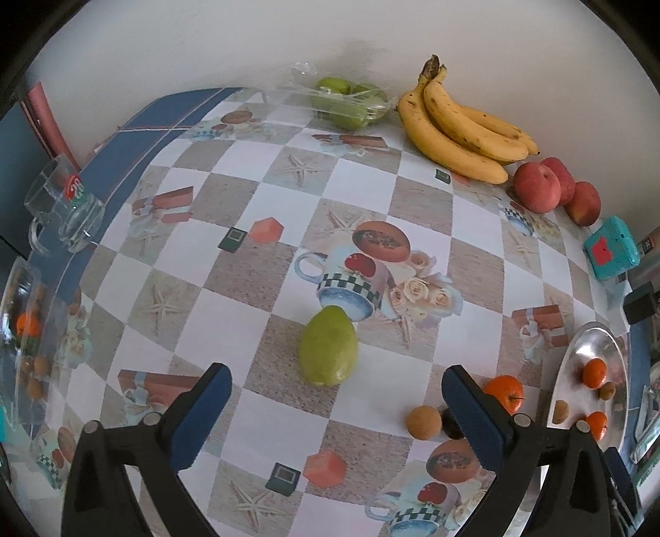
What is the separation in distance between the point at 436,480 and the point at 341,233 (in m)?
0.226

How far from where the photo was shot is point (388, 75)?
286mm

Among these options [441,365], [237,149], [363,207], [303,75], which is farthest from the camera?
[303,75]

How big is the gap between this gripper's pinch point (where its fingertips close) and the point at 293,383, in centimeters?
6.1

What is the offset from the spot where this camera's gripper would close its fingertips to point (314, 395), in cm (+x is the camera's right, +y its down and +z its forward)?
(-1.4, 4.1, 4.1)

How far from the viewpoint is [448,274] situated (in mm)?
213

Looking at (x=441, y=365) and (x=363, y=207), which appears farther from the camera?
(x=363, y=207)

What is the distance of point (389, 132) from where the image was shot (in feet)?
0.970

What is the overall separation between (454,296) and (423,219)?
0.268 ft

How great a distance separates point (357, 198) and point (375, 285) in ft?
0.304

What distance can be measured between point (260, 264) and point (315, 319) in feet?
0.251

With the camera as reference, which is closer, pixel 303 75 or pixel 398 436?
pixel 398 436

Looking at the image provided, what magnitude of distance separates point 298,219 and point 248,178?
0.079m

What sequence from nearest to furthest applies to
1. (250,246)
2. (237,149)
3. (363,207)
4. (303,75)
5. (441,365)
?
(441,365) < (250,246) < (363,207) < (237,149) < (303,75)

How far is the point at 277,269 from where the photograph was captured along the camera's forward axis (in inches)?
8.14

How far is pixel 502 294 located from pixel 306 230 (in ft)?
0.652

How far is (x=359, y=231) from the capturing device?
224 mm

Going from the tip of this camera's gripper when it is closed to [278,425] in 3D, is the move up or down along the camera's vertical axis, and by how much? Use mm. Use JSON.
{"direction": "down", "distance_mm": 61}

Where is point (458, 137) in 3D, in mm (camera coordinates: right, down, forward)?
(150, -185, 239)

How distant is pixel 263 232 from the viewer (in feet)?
0.718

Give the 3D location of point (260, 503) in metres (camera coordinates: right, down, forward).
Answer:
(-0.055, 0.158, 0.133)

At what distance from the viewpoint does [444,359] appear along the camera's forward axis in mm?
186

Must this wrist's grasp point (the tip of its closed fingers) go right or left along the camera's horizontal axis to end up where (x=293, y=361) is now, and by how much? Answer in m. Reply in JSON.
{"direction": "left", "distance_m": 0.030}

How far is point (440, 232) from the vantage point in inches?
9.00

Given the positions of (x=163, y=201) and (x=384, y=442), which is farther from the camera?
(x=163, y=201)

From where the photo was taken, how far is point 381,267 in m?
0.213

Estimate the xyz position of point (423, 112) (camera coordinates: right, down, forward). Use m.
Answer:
(0.112, -0.223, 0.245)
